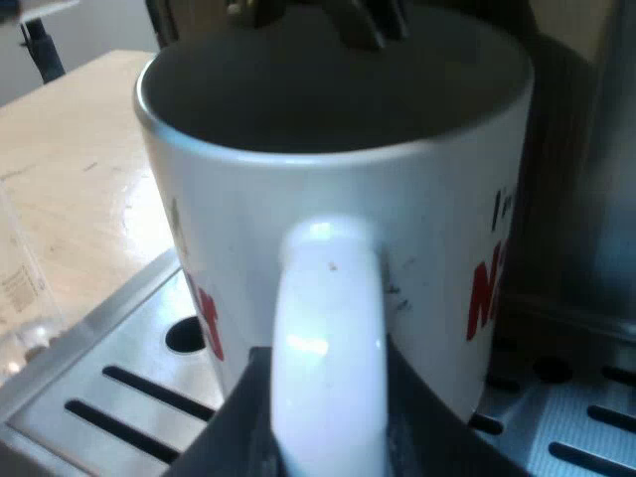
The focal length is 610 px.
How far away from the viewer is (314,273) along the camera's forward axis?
9.8 cm

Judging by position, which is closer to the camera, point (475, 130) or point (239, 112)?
point (475, 130)

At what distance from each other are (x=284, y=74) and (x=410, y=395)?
0.09 metres

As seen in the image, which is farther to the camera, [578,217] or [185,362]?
[185,362]

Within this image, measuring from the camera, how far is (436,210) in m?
0.12

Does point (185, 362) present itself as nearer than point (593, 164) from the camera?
No

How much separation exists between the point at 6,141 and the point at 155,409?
409 mm

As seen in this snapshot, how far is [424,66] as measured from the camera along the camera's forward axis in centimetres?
13.7

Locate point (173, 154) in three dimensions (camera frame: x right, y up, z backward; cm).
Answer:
(-2.9, 1.8, -11.4)

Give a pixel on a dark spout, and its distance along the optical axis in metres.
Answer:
[348,20], 0.120 metres

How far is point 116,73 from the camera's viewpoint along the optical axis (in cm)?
60.7

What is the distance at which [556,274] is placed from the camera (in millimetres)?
186

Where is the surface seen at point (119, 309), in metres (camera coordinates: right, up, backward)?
(-0.077, -0.022, -0.228)

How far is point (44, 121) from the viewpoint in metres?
0.53

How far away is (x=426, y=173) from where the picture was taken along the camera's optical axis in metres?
0.11

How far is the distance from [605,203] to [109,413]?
0.15 m

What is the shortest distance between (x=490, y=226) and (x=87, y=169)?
381mm

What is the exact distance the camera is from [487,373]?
0.18 meters
